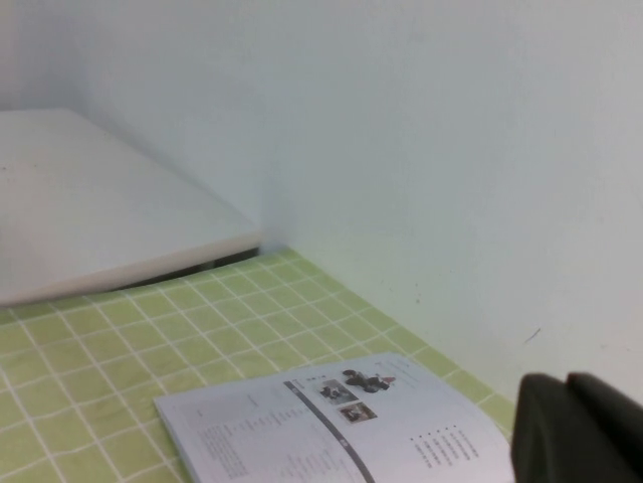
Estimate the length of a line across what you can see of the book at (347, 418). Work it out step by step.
Real size ≈ 31.5 cm
Edge pixels: (161, 418), (489, 418)
Size in the image = 489 − 161 = 328 px
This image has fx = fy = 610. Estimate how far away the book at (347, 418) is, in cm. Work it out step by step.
Depth = focal length × real size ÷ size in the image = 610 × 31.5 ÷ 328 = 58.6 cm
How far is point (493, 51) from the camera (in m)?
0.613
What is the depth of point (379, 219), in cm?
78.0
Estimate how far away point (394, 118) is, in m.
0.723
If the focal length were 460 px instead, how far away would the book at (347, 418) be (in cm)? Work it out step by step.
Depth = focal length × real size ÷ size in the image = 460 × 31.5 ÷ 328 = 44.2 cm
